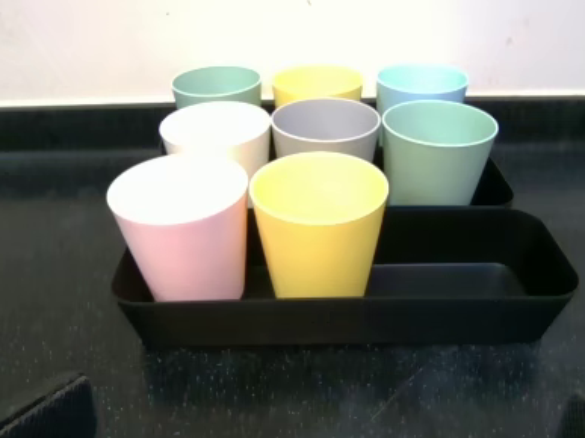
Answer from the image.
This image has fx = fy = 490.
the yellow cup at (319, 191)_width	0.064 m
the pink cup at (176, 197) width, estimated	0.065 m
